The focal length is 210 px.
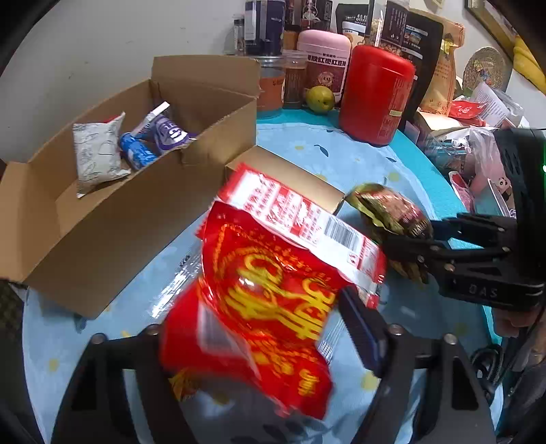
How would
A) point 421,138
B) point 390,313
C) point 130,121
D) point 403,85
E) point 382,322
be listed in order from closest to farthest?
point 382,322, point 390,313, point 403,85, point 130,121, point 421,138

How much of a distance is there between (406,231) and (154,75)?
380mm

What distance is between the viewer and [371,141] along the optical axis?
0.277 metres

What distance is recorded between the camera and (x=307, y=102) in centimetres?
32.8

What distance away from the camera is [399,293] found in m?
0.152

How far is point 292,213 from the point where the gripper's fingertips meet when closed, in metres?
0.048

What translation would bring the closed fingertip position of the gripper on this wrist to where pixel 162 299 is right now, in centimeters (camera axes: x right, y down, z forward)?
(-8.7, 1.9, 1.2)

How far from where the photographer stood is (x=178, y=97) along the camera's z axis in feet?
0.719

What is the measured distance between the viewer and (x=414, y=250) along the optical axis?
0.126 metres

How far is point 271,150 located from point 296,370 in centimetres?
24.0

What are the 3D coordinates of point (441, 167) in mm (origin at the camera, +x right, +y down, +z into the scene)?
(301, -114, 271)

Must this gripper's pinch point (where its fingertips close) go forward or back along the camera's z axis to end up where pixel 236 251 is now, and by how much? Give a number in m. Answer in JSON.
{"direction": "back", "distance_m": 0.029}

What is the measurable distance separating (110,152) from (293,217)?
0.762 ft

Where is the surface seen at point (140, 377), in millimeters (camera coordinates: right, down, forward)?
(-44, 49, 47)

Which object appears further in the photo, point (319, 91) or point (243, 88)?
point (319, 91)

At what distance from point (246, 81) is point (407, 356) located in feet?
0.722

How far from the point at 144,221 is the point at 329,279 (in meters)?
0.123

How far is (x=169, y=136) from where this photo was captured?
194mm

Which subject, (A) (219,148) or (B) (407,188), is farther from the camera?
(B) (407,188)

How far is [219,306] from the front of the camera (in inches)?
3.46

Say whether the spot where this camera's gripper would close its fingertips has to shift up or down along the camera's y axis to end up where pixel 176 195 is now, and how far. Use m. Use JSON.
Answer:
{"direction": "up", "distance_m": 0.060}

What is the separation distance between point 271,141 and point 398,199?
0.600 ft

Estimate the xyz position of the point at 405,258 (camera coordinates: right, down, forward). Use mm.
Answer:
(101, 21, 135)

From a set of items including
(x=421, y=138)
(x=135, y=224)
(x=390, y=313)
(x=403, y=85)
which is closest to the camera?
(x=135, y=224)

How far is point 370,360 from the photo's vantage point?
67 millimetres

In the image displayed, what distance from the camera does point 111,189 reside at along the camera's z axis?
0.648 feet
